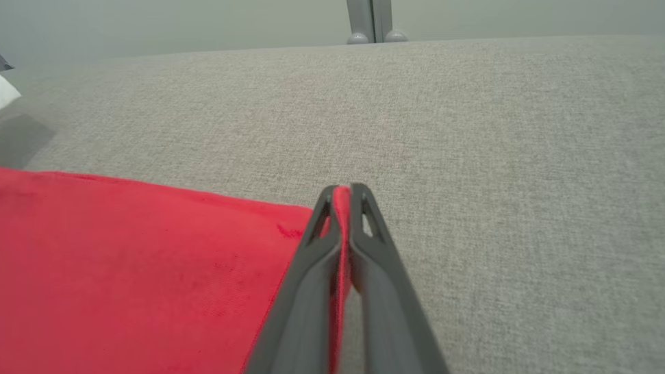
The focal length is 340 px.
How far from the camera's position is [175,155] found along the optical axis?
8.69 inches

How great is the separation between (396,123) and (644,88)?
153 mm

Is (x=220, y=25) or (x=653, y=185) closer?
(x=653, y=185)

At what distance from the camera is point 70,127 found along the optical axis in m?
0.274

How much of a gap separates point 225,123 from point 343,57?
0.386 feet

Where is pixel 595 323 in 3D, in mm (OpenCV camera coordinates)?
(94, 49, 120)

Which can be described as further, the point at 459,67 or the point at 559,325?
the point at 459,67

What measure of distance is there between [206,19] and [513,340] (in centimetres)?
70.6

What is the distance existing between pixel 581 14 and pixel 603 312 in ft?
1.681

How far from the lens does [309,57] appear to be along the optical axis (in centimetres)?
29.1

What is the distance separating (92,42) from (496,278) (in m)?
0.951

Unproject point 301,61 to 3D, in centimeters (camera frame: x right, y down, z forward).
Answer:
(-2.6, -10.9, 28.7)

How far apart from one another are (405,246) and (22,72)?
20.79 inches

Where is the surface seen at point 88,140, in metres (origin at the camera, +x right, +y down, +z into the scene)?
(-0.188, -0.035, 0.255)

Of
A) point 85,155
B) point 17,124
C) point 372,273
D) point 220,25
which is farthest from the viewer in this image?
point 220,25

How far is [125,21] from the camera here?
681mm

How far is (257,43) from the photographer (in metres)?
0.646

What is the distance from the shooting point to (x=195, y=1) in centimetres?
60.8

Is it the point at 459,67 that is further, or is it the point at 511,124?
the point at 459,67

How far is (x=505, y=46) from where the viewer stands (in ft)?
0.832

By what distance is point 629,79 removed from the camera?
204 mm

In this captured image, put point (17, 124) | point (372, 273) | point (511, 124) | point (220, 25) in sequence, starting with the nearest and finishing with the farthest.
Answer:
point (372, 273)
point (511, 124)
point (17, 124)
point (220, 25)

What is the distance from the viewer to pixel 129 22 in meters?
0.681
